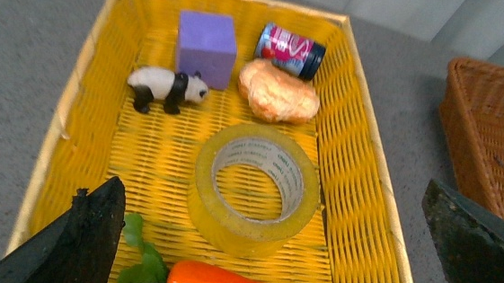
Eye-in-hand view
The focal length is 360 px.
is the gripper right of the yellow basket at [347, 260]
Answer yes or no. No
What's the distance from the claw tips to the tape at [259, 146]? 238 millimeters
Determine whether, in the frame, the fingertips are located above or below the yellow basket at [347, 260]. Above
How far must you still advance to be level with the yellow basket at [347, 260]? 137 millimeters
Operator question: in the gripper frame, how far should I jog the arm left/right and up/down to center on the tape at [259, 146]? Right: 11 millimeters, then down: 120 millimeters
